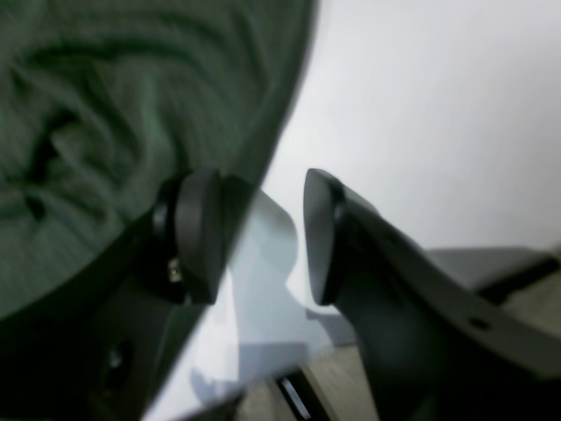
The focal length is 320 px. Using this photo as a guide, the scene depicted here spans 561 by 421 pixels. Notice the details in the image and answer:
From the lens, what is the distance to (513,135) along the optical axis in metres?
0.096

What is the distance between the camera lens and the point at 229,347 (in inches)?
5.01

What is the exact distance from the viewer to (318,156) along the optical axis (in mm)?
112

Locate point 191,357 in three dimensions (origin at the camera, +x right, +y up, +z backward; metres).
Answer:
(-0.037, -0.061, -0.132)

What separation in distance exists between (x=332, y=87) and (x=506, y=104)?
53 millimetres

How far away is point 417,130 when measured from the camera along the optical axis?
10.3 centimetres

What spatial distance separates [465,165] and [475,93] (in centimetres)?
2.2

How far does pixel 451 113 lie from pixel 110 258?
10.5 centimetres

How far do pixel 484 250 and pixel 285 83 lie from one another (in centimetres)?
8.6

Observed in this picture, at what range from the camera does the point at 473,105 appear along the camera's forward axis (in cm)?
9.9

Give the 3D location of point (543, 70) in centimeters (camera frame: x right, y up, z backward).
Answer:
(7.7, 4.1, -9.3)

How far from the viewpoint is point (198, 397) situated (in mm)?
133

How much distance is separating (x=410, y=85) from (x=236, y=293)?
96 millimetres

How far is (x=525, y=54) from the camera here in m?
0.094

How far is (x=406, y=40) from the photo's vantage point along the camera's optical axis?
102mm

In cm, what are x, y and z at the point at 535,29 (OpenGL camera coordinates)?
(7.5, 5.3, -9.3)

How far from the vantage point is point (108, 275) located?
0.069 meters

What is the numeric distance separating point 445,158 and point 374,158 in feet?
0.070
